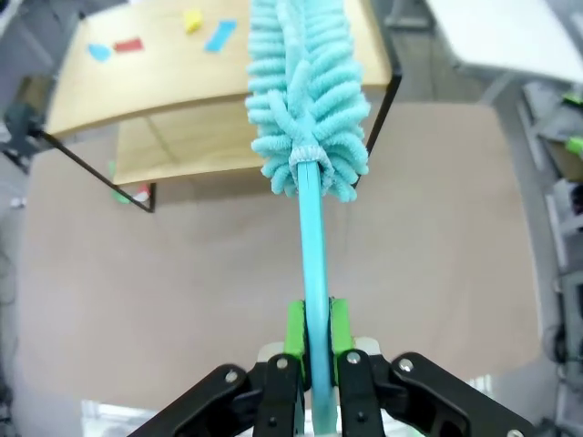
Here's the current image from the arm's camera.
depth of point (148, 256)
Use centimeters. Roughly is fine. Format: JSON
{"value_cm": 60}
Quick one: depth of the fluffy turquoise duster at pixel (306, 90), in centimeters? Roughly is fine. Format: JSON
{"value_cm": 13}
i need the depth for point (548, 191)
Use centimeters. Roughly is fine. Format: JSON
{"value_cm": 158}
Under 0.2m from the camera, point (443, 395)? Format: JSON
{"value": true}
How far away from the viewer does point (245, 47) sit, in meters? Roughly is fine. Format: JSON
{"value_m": 0.31}
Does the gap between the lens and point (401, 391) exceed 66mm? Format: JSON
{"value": true}
